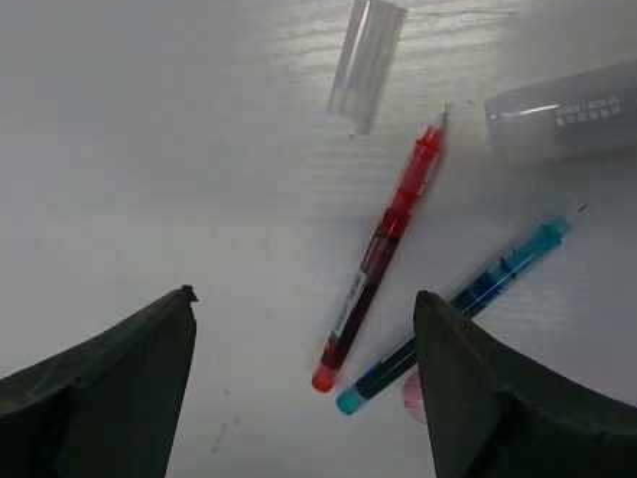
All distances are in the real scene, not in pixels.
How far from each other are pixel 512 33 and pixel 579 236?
2.69 inches

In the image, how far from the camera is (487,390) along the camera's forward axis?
8.3 cm

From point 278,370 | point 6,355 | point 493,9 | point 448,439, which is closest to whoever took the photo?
point 448,439

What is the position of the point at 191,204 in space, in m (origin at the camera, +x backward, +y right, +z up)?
(-0.234, -0.052, 0.014)

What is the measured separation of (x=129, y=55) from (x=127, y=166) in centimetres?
4.5

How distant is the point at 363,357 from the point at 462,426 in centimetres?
13.1

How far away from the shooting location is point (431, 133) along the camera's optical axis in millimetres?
188

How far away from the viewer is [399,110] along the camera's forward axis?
19.2 centimetres

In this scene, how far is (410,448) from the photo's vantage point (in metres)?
0.232

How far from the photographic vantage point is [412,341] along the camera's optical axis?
0.213m

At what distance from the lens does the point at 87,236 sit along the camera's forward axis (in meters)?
0.260

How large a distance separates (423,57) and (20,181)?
19.4 centimetres

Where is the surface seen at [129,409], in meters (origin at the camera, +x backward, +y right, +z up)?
(-0.101, -0.034, -0.030)

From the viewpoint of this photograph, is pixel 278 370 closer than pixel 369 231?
No

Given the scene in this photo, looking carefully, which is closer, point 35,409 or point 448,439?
point 35,409

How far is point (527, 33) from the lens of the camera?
0.171 meters

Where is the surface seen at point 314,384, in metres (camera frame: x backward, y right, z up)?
(-0.232, -0.002, -0.060)

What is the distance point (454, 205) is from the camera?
19.5cm

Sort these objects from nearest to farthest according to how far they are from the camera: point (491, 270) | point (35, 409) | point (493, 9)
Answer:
point (35, 409) < point (493, 9) < point (491, 270)

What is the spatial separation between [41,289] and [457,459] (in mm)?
244

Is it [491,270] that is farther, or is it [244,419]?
[244,419]

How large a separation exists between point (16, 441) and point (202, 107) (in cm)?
17.1

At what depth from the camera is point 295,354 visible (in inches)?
9.40
